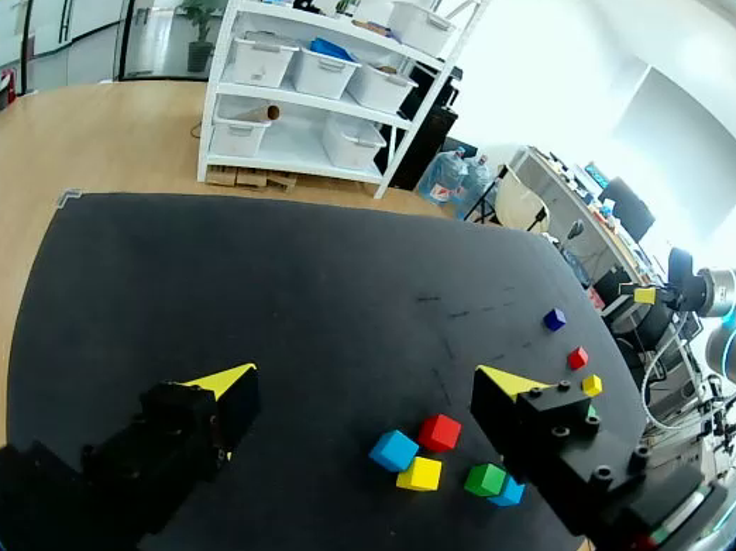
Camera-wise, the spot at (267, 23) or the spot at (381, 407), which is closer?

spot at (381, 407)

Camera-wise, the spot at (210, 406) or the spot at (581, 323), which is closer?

spot at (210, 406)

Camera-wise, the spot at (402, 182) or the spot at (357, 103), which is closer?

spot at (357, 103)

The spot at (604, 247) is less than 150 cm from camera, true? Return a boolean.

False

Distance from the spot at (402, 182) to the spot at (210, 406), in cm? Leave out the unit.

210

